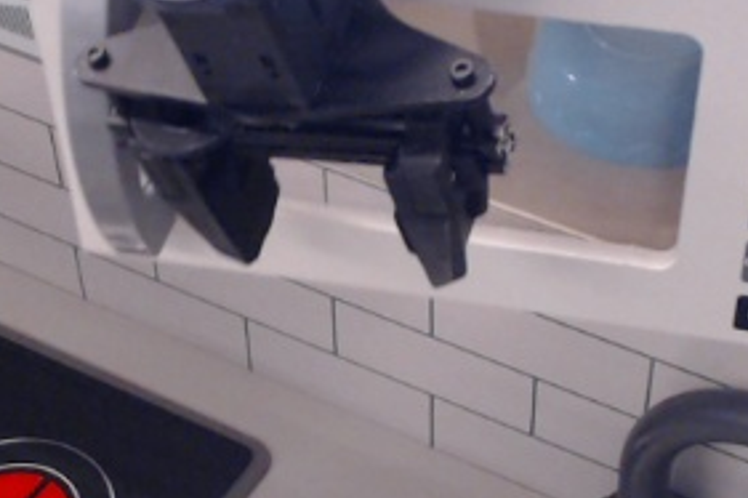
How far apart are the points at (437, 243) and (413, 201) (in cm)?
1.7
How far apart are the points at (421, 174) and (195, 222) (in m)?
0.076
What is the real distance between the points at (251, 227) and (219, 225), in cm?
1.6
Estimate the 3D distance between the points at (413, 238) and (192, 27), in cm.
7.4
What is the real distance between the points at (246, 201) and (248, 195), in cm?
0.2
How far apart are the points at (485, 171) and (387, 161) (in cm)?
2.2
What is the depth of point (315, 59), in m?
0.354
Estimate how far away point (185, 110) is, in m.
0.391
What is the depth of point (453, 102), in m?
0.346
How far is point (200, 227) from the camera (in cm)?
41.0
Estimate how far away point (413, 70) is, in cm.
35.2
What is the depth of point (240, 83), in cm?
35.6
